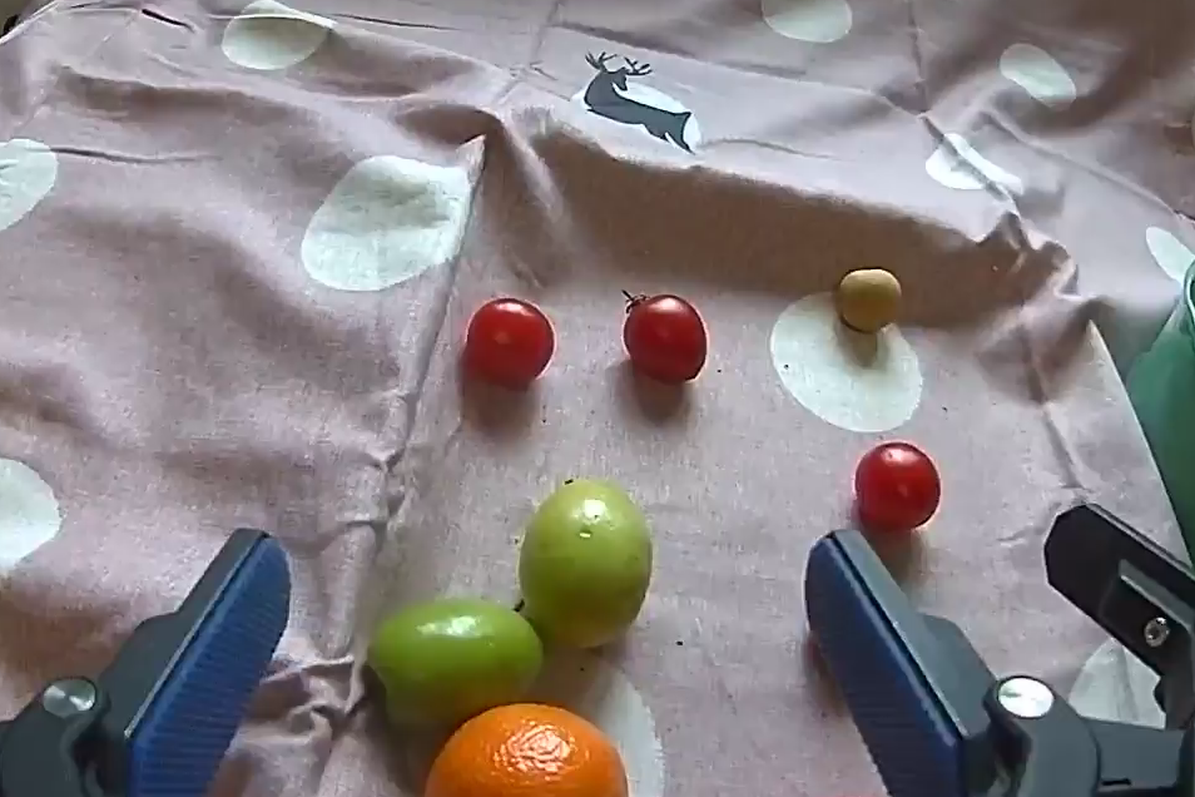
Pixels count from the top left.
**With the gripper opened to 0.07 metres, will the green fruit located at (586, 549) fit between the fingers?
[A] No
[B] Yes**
[B]

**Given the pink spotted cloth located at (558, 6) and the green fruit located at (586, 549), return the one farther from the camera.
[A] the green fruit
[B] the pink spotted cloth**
[B]

